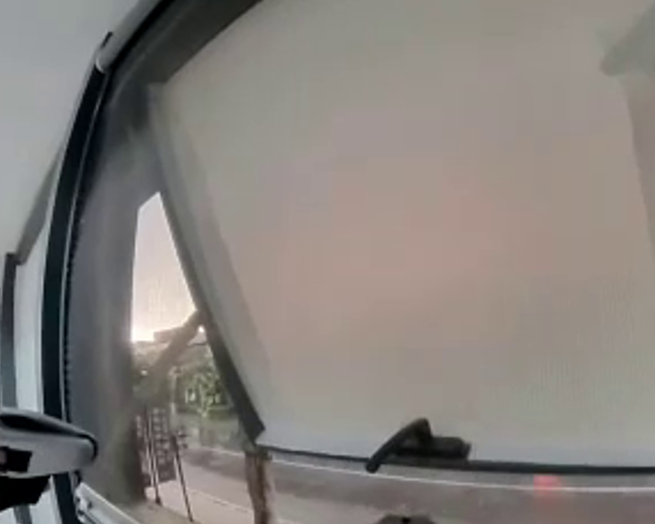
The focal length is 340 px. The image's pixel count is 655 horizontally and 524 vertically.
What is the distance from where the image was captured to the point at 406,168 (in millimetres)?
432

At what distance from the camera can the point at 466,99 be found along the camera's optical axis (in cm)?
37.7

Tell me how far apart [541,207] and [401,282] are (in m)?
0.200

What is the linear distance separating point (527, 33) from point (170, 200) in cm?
62.4

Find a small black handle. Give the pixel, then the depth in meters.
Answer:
(415, 445), 0.457 meters

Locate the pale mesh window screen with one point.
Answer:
(450, 175)

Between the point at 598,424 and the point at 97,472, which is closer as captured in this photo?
the point at 598,424

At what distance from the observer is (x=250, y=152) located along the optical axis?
1.895 feet

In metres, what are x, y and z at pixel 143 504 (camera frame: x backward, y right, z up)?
(-0.477, -0.332, -0.380)

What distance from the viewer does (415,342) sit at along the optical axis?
1.502ft

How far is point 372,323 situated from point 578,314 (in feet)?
0.917

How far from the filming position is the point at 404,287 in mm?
457

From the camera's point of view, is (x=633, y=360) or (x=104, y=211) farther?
(x=104, y=211)

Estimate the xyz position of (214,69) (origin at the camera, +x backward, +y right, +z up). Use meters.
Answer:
(-0.603, -0.204, 0.338)

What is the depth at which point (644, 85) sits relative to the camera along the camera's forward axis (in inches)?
10.13

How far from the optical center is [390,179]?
1.466 ft

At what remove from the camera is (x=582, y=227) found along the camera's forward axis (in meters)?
0.315

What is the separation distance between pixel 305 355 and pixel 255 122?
38.7cm

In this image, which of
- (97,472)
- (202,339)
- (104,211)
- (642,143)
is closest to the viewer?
(642,143)
